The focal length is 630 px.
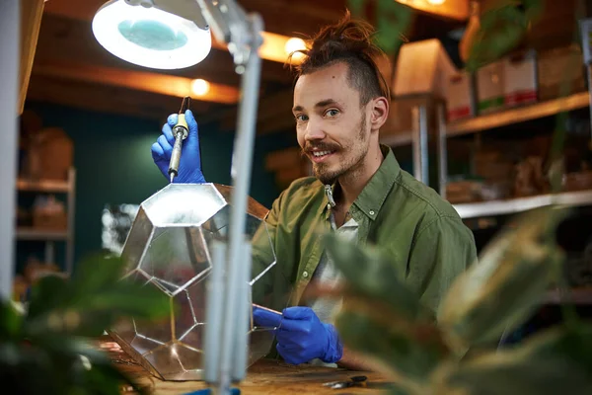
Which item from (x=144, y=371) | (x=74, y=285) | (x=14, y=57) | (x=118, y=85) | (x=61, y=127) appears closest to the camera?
(x=74, y=285)

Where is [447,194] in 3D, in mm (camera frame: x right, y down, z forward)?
(841, -19, 3484)

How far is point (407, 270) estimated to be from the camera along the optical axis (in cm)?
148

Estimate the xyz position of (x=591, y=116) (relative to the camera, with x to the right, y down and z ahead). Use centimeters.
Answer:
(133, -37, 283)

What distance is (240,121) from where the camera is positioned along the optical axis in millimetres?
499

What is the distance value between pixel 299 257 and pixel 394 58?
2.10m

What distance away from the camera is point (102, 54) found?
4426 mm

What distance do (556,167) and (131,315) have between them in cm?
37

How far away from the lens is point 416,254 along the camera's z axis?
57.7 inches

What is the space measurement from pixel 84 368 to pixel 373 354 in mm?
214

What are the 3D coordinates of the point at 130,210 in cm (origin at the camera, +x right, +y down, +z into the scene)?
(-156, 13, 594)

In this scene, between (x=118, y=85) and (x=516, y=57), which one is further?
(x=118, y=85)

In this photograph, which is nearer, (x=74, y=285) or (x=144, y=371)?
(x=74, y=285)

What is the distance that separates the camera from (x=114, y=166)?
5.91 meters

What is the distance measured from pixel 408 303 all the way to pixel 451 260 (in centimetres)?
106

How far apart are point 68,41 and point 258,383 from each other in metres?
3.76

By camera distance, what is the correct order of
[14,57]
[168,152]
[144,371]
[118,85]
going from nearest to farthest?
[14,57] → [144,371] → [168,152] → [118,85]

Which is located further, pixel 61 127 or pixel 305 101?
pixel 61 127

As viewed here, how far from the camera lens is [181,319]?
809 mm

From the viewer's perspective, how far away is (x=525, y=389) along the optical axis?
33cm

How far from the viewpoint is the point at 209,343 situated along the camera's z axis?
1.55 ft

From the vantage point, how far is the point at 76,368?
0.41m

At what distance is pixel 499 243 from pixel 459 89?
3277mm
